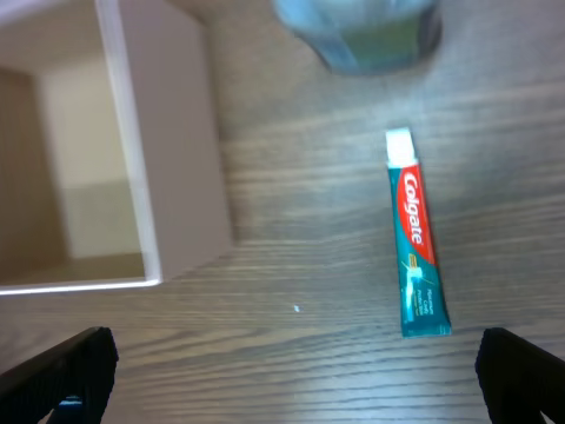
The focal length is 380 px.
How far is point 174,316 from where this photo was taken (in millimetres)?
351

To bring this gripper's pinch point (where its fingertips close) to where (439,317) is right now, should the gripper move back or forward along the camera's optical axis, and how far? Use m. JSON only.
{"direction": "forward", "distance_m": 0.160}

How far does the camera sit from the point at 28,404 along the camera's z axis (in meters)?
0.068

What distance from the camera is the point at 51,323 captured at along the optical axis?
40.6 cm

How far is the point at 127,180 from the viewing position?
349 millimetres

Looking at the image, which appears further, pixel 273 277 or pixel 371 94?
pixel 273 277

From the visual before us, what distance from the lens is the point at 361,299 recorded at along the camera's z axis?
11.45 inches

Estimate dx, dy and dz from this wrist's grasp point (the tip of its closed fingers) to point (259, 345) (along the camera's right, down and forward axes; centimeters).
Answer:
(-2.1, 7.9, 23.1)

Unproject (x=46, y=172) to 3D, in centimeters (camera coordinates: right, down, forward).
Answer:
(-22.2, -3.7, 36.2)

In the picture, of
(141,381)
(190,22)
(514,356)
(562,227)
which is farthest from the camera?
(141,381)

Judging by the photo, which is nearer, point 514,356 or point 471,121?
point 514,356

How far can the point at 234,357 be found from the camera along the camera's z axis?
1.100 ft

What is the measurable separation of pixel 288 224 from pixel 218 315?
10.6cm

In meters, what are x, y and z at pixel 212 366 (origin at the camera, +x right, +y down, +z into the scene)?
(-0.063, 0.139, 0.344)

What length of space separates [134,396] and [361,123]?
0.337m

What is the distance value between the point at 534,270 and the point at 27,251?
0.401 metres

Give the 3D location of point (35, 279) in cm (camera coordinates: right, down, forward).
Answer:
(-18.6, 5.1, 29.0)

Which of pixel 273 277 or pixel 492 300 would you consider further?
pixel 273 277

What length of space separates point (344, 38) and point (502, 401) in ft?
0.552

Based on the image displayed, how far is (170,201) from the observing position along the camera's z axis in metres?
0.239

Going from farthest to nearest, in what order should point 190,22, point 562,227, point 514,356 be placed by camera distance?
point 190,22, point 562,227, point 514,356

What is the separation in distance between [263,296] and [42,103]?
27.7 centimetres

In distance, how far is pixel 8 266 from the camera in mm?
320

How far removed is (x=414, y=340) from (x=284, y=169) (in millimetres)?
163

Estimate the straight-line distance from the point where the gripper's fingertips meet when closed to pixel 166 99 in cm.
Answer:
20.0

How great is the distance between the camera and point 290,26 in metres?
0.191

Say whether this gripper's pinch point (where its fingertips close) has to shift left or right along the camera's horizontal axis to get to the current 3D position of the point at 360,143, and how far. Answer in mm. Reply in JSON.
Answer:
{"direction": "right", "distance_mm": 55}
